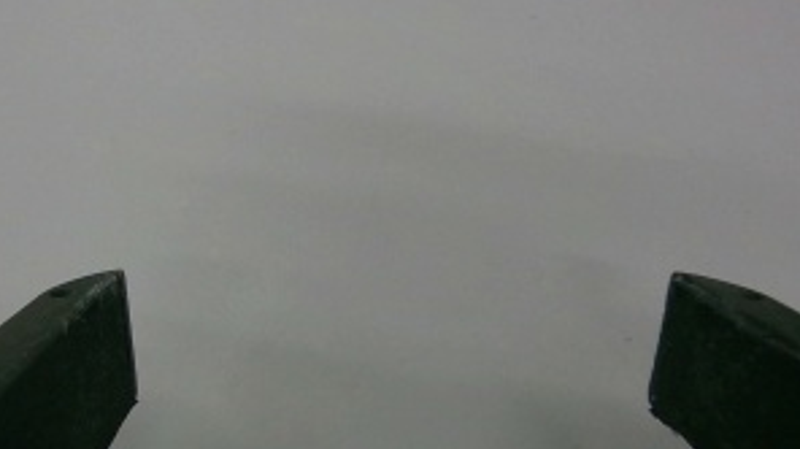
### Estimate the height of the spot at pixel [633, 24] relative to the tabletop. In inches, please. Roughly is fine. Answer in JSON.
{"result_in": 0}

